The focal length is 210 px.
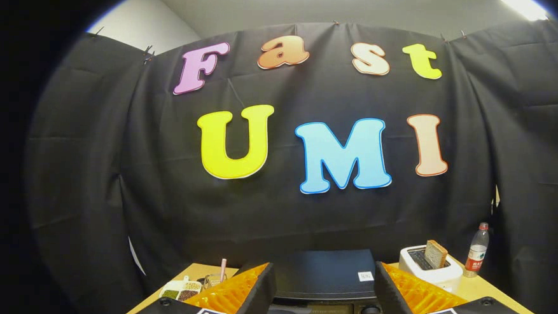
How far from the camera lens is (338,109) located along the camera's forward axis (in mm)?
764

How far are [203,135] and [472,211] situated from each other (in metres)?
1.232

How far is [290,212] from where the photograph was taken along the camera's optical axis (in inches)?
28.32

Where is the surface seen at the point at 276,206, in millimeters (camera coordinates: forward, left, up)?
(726, 13, -202)

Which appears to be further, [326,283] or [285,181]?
[285,181]

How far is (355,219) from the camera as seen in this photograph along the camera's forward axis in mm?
694

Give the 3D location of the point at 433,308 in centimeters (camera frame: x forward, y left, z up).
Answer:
(4.5, -6.4, -7.8)

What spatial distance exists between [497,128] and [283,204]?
1.093 m

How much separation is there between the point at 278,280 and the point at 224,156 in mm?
540

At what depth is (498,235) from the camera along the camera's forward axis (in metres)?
0.445

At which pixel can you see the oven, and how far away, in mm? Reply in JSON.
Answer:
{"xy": [324, 295], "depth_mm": 269}

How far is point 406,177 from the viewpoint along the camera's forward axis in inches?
27.40

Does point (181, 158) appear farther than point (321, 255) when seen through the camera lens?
Yes

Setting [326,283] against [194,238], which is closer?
[326,283]

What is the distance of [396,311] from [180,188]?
0.833 metres

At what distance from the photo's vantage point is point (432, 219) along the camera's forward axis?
0.648 metres

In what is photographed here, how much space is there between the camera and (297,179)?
73.6 cm

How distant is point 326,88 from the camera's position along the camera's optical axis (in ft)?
2.567
